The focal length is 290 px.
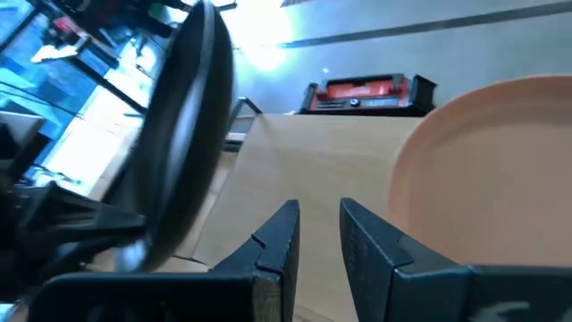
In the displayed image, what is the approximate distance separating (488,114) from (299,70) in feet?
6.298

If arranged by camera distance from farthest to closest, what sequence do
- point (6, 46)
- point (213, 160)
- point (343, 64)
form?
point (6, 46) > point (343, 64) > point (213, 160)

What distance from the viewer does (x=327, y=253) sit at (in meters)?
0.258

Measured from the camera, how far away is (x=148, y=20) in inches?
116.72

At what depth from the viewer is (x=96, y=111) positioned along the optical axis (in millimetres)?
3132

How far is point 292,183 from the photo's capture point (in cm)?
31.2

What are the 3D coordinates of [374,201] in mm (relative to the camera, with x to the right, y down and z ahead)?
(75, 37, 262)

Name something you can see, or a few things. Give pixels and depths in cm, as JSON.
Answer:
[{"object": "salmon plate", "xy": [500, 179], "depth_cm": 22.3}]

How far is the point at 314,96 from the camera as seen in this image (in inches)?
48.80

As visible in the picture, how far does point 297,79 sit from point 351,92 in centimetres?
92.9

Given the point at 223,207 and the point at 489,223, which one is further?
the point at 223,207

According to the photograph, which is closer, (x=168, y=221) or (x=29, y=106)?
(x=168, y=221)

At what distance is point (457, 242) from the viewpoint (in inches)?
8.27

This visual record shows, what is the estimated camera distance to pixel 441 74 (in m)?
1.503

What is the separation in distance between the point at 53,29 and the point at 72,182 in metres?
1.292

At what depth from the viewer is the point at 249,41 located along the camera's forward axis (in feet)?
8.348

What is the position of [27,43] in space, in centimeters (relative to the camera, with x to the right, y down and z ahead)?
(-267.1, -119.0, 289.8)

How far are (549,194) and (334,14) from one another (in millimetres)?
2273
